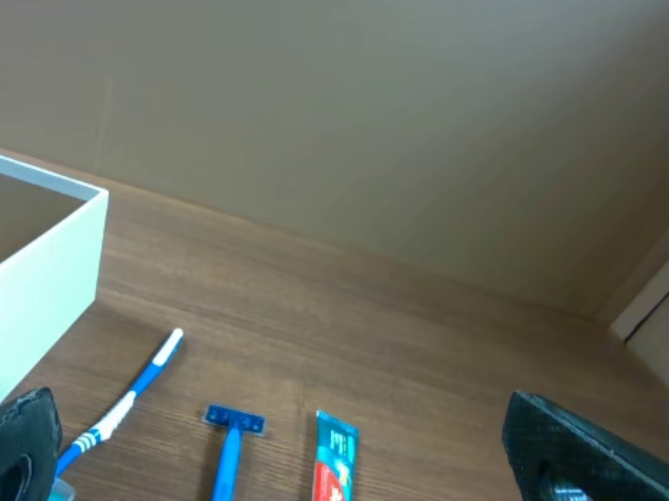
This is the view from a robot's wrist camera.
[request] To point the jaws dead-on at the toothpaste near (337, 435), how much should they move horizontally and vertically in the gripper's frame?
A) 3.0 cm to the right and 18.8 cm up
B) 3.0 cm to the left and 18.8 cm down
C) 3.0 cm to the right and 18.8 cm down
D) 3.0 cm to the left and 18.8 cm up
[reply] C) 3.0 cm to the right and 18.8 cm down
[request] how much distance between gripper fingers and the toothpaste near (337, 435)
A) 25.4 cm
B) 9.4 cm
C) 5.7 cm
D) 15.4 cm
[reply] A) 25.4 cm
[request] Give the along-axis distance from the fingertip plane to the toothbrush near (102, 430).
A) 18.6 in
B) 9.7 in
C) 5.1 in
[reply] C) 5.1 in
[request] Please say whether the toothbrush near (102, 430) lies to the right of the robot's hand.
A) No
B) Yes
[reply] A) No
